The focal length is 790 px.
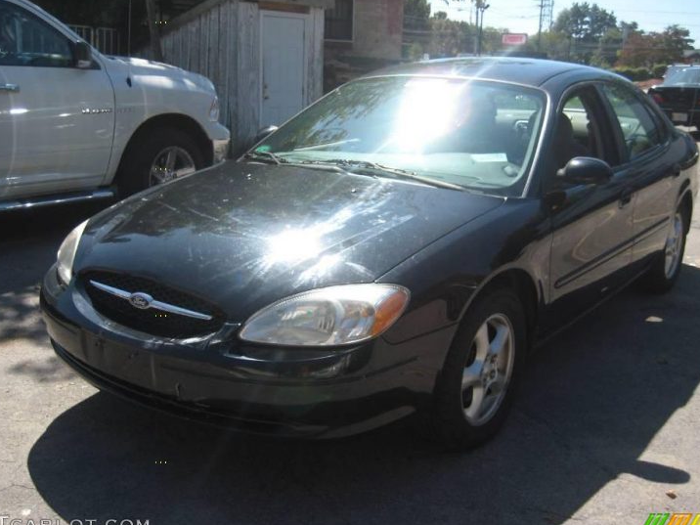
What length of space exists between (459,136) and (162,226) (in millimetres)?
1595

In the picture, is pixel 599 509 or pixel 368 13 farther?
pixel 368 13

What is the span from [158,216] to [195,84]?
4123 millimetres

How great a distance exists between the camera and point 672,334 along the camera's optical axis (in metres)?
5.09

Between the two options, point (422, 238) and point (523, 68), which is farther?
point (523, 68)

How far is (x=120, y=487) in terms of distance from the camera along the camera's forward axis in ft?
10.0

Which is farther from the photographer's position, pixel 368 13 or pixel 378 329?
pixel 368 13

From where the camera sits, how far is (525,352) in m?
3.75

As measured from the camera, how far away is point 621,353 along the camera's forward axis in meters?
4.76

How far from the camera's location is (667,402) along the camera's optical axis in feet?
13.4

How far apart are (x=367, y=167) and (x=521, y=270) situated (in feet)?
3.10

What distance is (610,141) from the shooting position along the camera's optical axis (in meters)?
4.68

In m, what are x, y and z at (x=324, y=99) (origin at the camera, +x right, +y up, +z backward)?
(-0.16, 1.02, -4.95)

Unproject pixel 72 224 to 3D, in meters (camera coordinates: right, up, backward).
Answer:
(-2.52, 0.35, -7.21)

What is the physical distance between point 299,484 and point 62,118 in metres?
4.29

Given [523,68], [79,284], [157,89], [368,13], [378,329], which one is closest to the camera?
[378,329]

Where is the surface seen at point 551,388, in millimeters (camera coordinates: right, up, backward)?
(1075, -671, -4207)

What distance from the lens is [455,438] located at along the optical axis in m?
3.26

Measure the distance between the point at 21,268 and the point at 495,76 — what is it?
3.68 m

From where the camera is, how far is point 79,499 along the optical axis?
9.73 ft

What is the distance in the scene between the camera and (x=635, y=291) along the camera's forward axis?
233 inches

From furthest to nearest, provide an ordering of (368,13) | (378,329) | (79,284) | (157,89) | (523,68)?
(368,13) → (157,89) → (523,68) → (79,284) → (378,329)

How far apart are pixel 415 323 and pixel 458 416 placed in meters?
0.53
